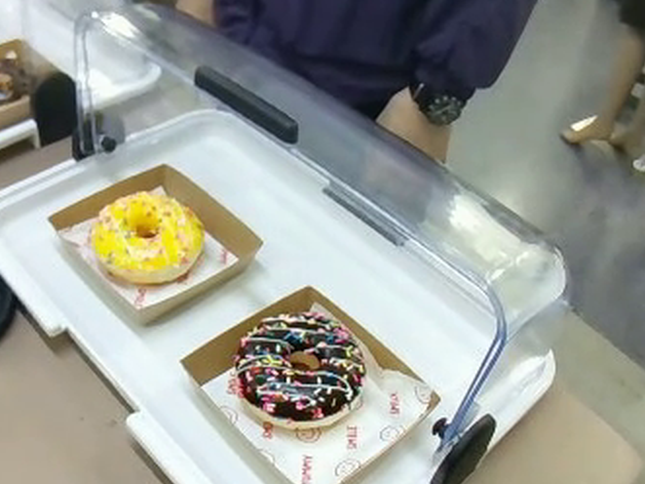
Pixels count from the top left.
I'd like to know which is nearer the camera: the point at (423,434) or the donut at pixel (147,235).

The closer one is the point at (423,434).

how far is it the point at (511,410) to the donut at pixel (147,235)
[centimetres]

Approximately 32.7 cm.

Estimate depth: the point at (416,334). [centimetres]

That's 57.6 cm.

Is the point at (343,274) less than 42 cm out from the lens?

No.

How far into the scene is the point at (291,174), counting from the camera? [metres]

That's 0.696 m.

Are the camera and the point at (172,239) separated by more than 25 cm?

Yes.

